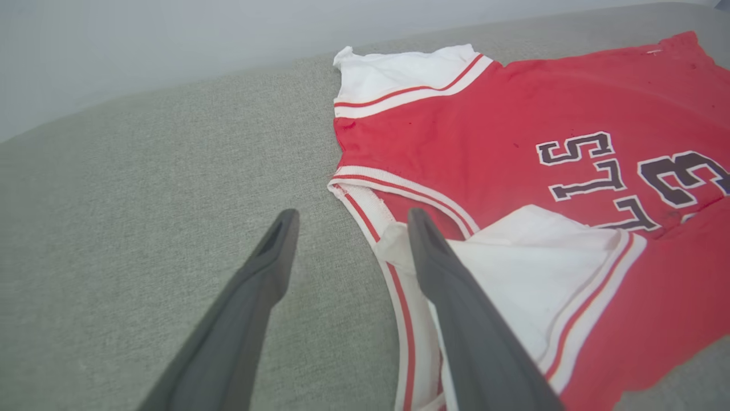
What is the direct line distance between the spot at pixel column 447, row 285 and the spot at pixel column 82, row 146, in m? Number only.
0.349

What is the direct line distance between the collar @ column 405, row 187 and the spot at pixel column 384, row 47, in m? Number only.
0.219

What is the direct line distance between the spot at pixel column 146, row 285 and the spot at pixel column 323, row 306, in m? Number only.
0.117

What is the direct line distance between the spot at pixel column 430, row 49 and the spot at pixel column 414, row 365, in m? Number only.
0.313

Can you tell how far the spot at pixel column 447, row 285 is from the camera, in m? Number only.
0.073

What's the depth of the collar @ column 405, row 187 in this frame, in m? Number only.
0.203

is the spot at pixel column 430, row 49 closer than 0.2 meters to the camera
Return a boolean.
false

